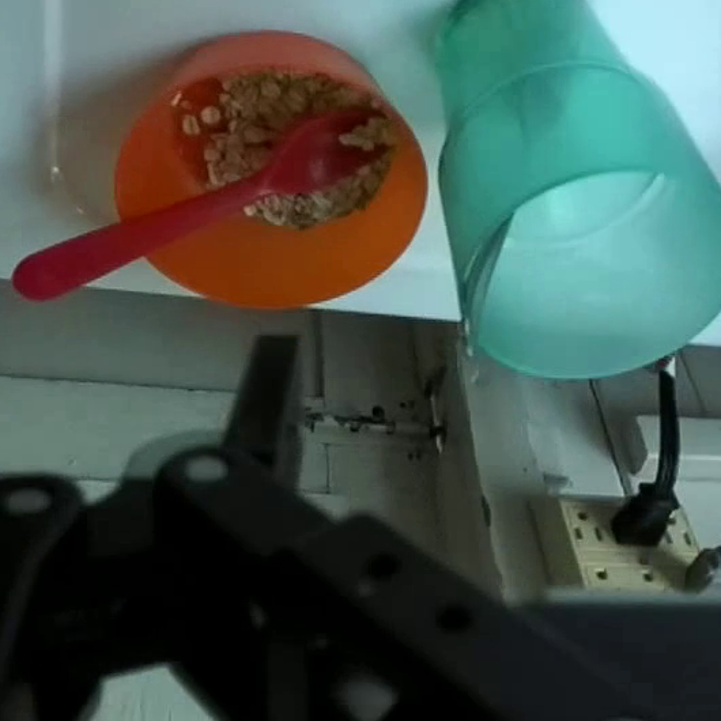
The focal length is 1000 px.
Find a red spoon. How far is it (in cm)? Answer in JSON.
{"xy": [312, 161], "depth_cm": 39.5}
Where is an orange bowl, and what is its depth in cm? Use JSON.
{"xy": [264, 267], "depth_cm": 42.6}
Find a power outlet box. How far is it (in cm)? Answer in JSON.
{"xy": [591, 562], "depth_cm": 55.0}
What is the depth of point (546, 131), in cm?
29.5
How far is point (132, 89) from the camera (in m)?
0.40
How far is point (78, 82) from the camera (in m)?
0.40
